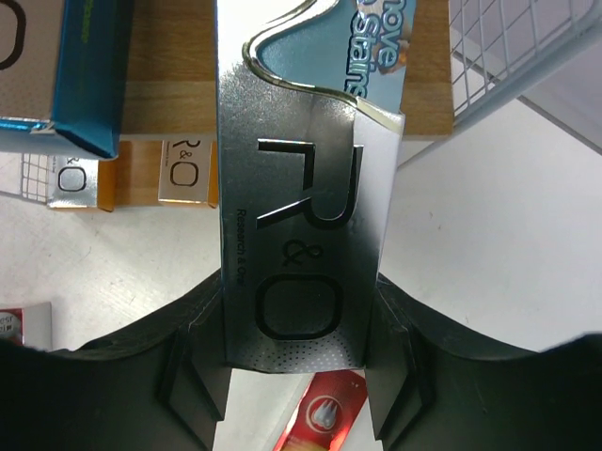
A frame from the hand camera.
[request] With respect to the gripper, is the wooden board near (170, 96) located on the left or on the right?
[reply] The answer is left.
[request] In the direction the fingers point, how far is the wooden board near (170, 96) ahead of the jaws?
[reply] Estimated 52 mm.
